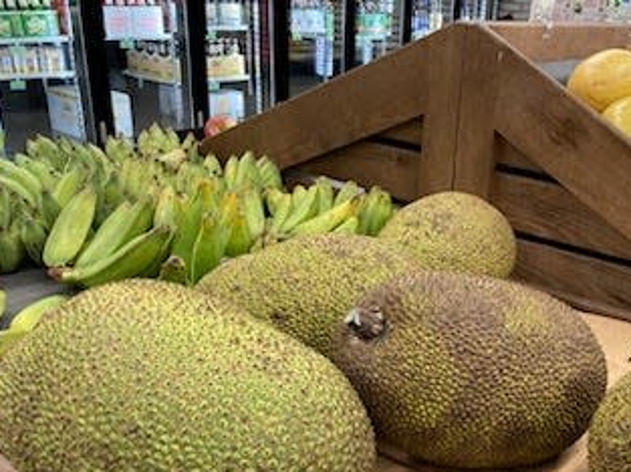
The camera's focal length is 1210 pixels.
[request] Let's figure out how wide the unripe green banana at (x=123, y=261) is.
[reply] I'd put it at 4 cm.
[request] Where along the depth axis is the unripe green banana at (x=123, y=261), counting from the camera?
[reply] Around 158 cm.
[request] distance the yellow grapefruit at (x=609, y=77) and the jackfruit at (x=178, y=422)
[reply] About 96 cm.
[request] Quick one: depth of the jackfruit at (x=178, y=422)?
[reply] 106 cm from the camera.
